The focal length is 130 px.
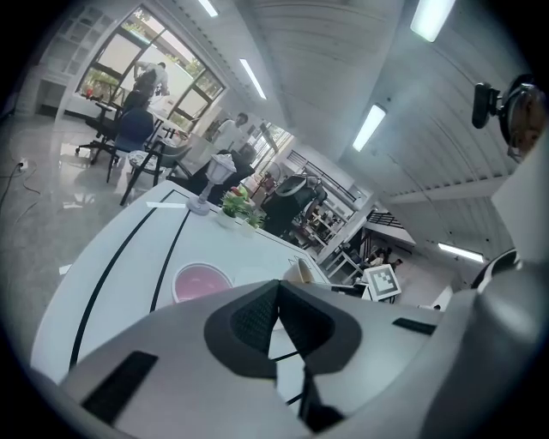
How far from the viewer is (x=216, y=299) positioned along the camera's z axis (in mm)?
69

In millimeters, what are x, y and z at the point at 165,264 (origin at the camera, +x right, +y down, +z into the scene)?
(-185, 76, 172)

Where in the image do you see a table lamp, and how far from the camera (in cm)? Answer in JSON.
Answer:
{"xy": [200, 202], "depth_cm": 35.7}

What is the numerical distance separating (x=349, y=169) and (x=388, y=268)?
162.11 inches

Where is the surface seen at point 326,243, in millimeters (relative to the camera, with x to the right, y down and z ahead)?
(1460, 725, 3628)

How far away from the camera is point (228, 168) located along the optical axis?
325 millimetres

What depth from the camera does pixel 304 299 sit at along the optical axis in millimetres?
75

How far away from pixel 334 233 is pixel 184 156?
150.18 inches

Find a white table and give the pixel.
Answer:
(102, 258)

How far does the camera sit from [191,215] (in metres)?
0.323

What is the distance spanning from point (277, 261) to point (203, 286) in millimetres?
323

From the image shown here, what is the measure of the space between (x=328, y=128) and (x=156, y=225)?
3.533m

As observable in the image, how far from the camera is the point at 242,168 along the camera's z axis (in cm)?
109.4

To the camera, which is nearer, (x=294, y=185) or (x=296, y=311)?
(x=296, y=311)

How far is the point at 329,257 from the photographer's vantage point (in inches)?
152.66

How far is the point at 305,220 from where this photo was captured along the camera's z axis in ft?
6.765

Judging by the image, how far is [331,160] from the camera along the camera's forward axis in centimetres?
380.1

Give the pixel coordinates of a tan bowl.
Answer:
(300, 272)

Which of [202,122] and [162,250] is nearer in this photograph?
[162,250]

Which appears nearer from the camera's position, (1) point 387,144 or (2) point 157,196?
(2) point 157,196

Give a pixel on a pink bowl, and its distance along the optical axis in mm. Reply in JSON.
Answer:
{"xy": [202, 281], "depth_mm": 148}
